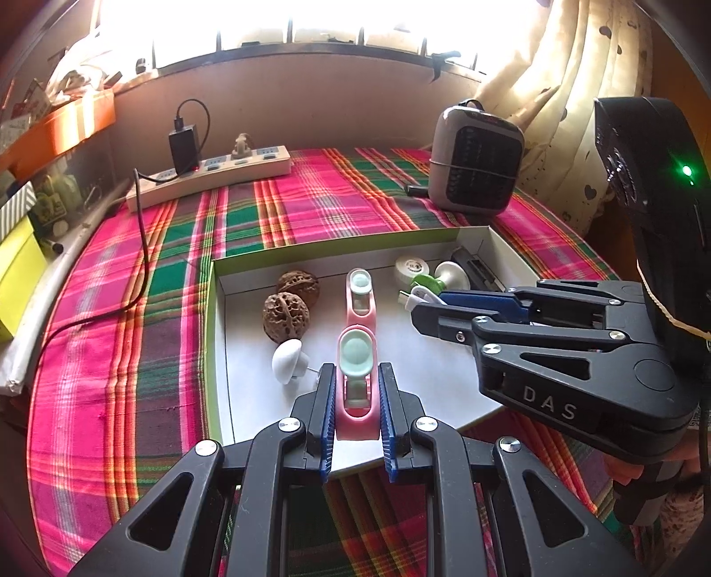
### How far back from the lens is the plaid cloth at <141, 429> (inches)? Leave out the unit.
4.6

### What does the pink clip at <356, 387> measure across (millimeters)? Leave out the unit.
16

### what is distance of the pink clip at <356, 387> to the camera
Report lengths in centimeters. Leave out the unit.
10.6

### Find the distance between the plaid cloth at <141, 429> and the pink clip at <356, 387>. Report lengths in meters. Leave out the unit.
0.140

